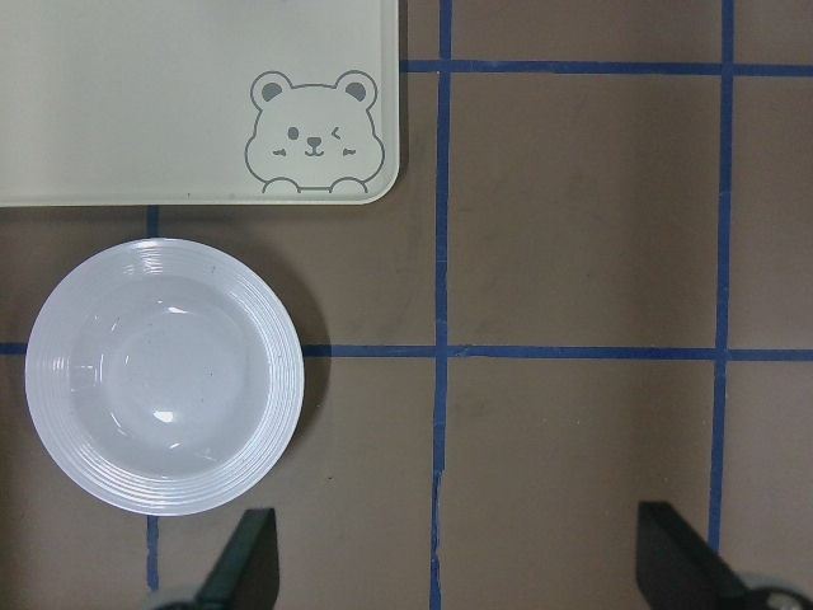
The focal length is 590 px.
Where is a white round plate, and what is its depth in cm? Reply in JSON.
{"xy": [161, 375], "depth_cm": 50.0}
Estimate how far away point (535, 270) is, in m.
0.503
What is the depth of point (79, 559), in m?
0.511
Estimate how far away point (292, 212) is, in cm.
50.1
